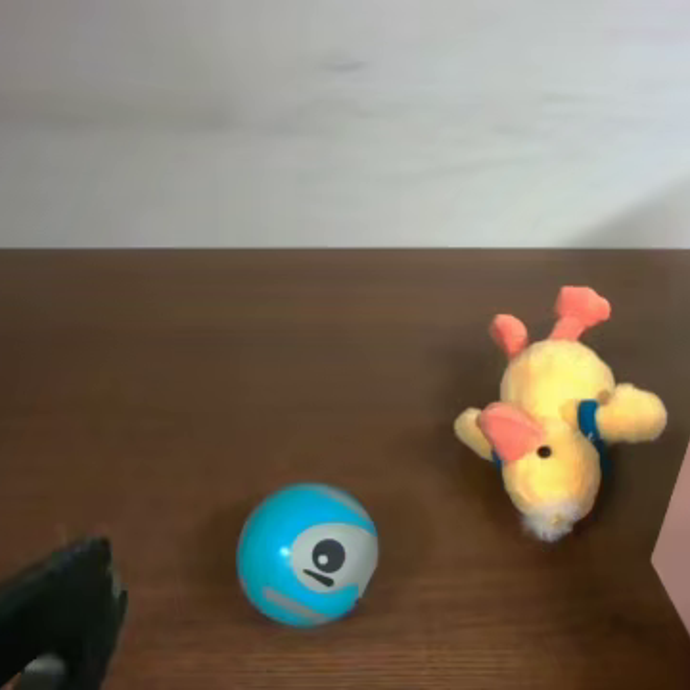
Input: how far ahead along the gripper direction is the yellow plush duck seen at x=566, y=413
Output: 207 millimetres
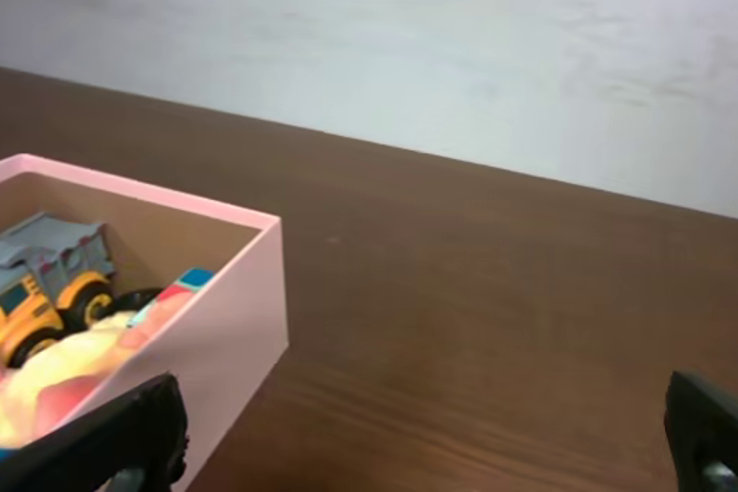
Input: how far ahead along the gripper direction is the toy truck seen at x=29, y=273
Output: 156 millimetres
